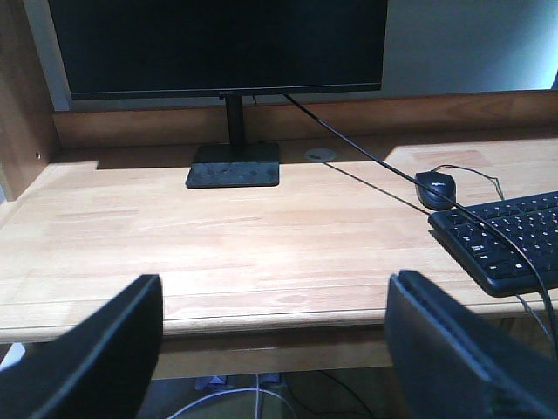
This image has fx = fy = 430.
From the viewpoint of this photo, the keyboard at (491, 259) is 551mm away.
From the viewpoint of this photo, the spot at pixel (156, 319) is 104mm away.
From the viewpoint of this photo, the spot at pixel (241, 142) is 899mm away.
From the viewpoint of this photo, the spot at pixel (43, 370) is 71mm away.
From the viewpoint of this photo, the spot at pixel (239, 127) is 879mm away.
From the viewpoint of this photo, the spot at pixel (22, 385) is 66mm away.
